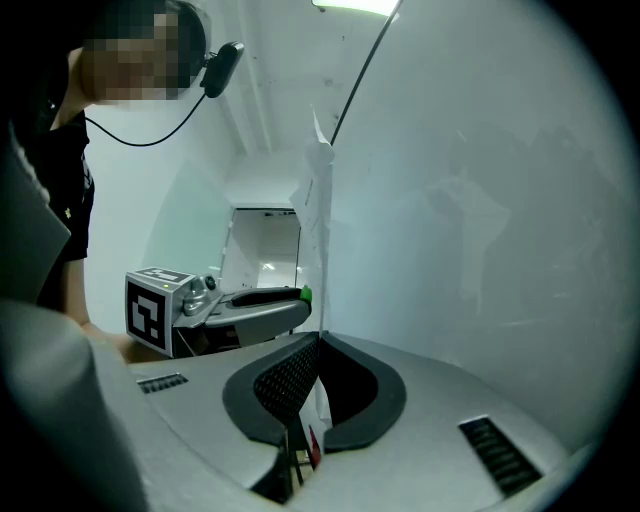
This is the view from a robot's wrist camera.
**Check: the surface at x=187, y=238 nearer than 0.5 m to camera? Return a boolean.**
false

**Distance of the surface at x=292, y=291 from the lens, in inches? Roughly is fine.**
7 in

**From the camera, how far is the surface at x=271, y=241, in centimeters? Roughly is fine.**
282 cm

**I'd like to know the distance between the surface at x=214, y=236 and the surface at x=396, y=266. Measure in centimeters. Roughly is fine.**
175 cm

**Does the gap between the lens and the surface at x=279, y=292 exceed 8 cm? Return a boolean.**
true

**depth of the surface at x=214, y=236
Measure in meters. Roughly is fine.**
1.40 m

